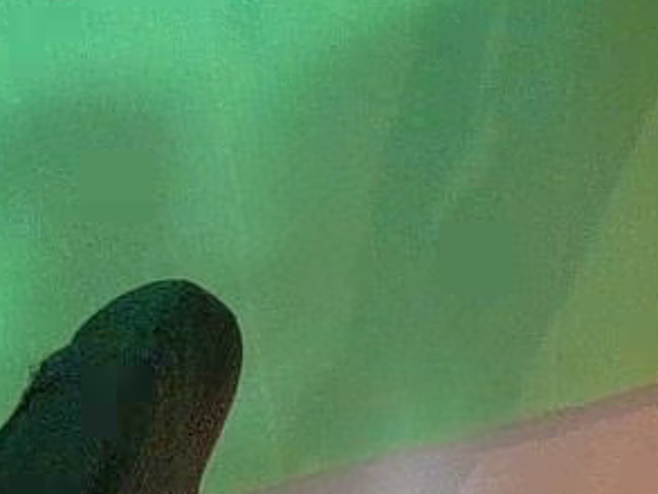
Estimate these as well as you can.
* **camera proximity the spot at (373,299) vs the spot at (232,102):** the spot at (232,102)
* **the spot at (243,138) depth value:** 27 centimetres
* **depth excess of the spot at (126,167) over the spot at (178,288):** 17 centimetres
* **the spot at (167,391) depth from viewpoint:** 8 centimetres
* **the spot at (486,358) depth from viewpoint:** 35 centimetres
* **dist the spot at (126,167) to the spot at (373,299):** 10 centimetres
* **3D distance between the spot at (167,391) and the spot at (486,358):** 28 centimetres
